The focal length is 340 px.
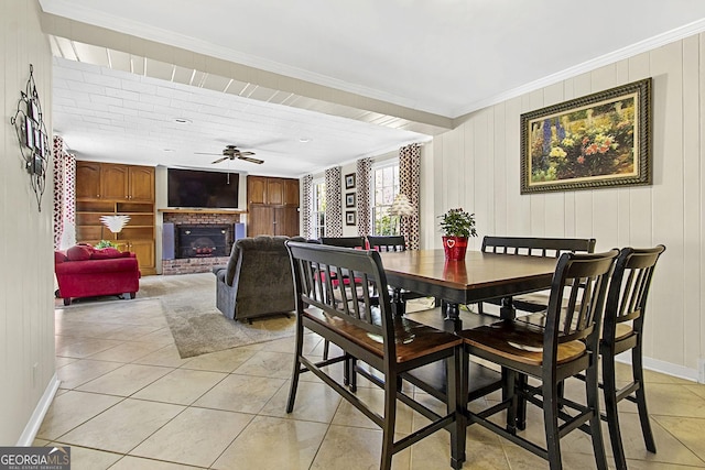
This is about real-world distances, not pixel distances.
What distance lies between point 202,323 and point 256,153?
384 centimetres

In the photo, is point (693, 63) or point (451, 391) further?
point (693, 63)

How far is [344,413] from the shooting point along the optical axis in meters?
2.03

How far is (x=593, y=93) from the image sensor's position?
9.87 ft

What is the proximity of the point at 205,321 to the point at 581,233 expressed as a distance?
3.99 metres

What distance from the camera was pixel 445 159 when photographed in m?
4.49

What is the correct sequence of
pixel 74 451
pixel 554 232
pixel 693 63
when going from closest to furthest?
pixel 74 451 < pixel 693 63 < pixel 554 232

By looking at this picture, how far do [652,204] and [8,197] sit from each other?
4030 millimetres

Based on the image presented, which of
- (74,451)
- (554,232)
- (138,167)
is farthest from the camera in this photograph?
(138,167)

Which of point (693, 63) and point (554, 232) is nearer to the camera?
point (693, 63)

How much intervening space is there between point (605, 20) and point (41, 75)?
3788mm

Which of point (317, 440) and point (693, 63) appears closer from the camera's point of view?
point (317, 440)

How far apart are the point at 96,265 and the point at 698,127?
6635 mm

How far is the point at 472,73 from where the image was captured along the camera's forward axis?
3250mm

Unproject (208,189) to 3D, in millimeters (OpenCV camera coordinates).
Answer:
(-3515, -1104, 8359)

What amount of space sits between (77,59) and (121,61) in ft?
1.11

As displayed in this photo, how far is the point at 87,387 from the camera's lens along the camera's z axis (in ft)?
7.64

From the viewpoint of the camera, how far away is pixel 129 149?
625 centimetres

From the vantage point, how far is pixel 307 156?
23.0 feet

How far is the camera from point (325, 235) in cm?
825

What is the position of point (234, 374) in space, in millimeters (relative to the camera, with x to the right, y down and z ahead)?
(-884, 1045, 2553)

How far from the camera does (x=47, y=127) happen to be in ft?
7.48

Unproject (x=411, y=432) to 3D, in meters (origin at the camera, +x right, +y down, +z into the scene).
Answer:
(0.32, 1.06, 1.85)
